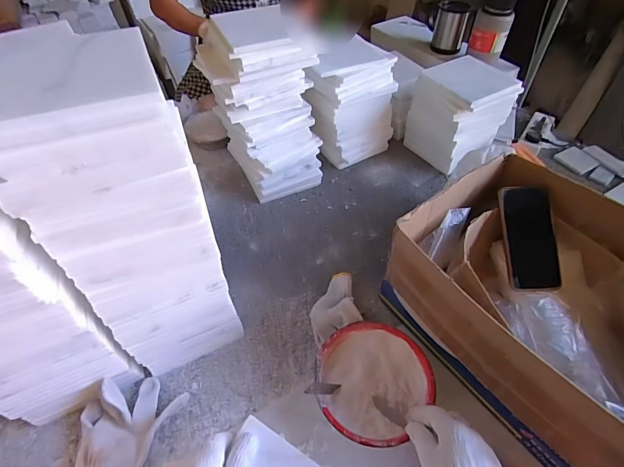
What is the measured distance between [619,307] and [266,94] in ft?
2.215

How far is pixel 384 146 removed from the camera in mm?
940

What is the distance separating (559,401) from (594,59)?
200.1 centimetres

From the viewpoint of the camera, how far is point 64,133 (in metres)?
0.279

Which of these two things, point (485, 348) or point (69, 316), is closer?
point (69, 316)

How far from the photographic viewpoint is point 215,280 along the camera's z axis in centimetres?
49.3

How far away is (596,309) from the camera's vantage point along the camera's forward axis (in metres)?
0.585

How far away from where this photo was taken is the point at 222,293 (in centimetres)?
52.2

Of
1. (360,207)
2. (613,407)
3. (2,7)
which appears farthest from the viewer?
(2,7)

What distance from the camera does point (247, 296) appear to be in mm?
681

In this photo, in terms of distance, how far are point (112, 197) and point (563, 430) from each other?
54.9 centimetres

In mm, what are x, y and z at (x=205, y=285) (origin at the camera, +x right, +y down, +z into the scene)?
(-140, 68, 492)

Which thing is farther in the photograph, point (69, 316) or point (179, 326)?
point (179, 326)

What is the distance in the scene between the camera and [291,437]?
0.539m

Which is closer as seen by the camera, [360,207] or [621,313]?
[621,313]

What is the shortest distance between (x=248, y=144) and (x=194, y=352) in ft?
1.311

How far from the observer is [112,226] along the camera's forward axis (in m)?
0.373

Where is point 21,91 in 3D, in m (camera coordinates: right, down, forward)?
(-0.224, -0.110, 0.283)

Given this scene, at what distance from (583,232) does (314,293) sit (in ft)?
1.468

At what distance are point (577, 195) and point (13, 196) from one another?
0.708m

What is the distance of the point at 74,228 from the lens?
1.169 feet

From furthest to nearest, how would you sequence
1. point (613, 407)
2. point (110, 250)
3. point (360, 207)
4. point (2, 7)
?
point (2, 7)
point (360, 207)
point (613, 407)
point (110, 250)

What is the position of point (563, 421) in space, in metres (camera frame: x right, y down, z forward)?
(0.283, 0.212, 0.427)
